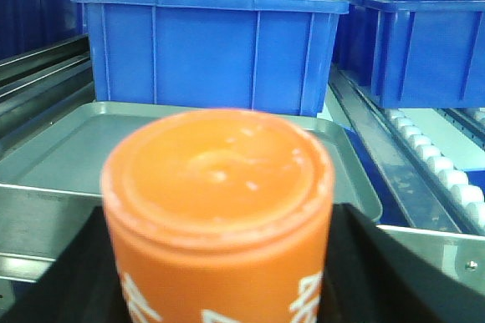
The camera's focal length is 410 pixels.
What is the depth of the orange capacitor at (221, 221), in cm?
7.9
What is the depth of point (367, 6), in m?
0.723
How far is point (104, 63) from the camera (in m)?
0.582
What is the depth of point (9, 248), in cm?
36.7
